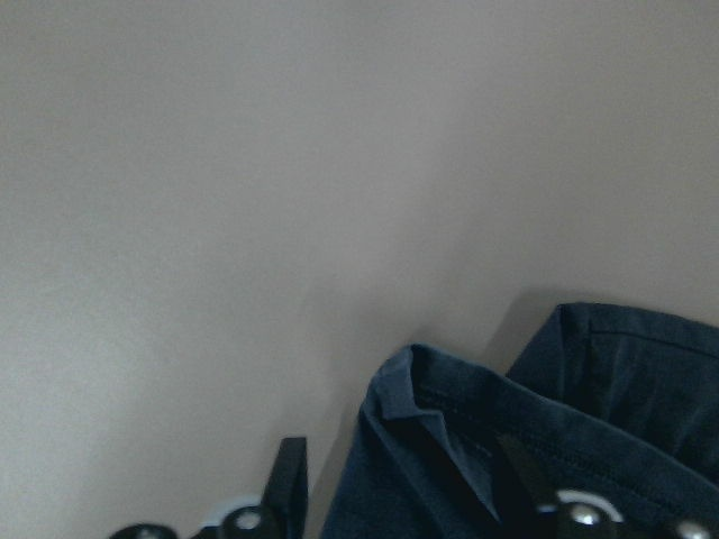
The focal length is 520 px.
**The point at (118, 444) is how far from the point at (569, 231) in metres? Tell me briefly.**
0.207m

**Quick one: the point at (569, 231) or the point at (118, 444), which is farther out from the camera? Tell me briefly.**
The point at (569, 231) lies farther out.

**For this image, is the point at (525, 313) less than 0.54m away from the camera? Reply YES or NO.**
YES

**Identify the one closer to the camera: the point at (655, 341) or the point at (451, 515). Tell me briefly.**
The point at (451, 515) sits closer.

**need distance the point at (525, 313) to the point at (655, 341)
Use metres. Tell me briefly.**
I'd say 0.069m.

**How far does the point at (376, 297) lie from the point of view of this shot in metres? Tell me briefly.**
The depth is 0.214m.

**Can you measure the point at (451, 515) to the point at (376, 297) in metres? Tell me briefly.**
They're about 0.089m apart.

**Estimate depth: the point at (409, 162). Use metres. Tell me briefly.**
Around 0.228m.

